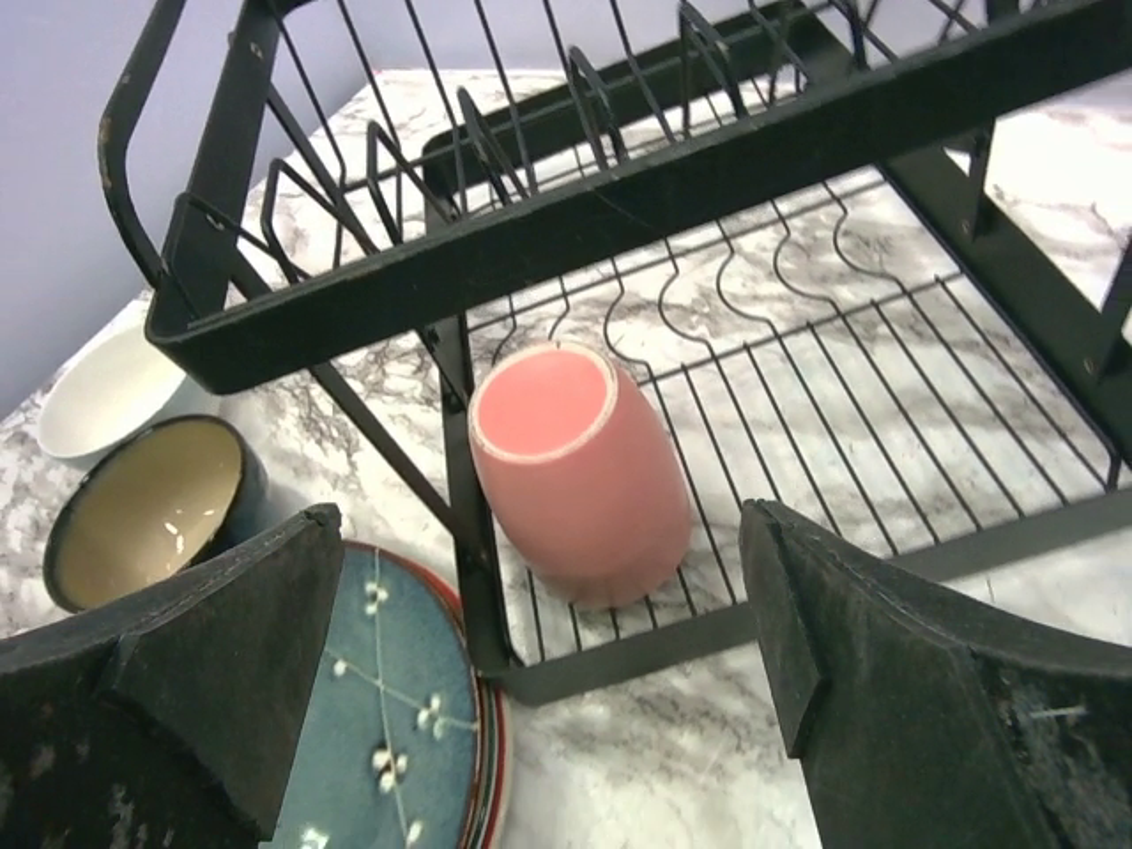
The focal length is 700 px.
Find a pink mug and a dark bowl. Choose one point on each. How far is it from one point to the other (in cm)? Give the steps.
Pink mug: pixel (579, 473), depth ≈ 24.3 cm
Dark bowl: pixel (179, 494), depth ≈ 42.0 cm
Gap across the image ≈ 24.3 cm
Depth gap = 42.0 - 24.3 = 17.7 cm
Total distance = √(gap across the image² + depth gap²) = √(24.3² + 17.7²) = 30.1 cm
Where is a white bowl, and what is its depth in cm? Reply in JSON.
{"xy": [124, 388], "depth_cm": 49.2}
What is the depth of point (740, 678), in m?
0.30
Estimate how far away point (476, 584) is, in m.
0.31
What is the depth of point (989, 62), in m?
0.12
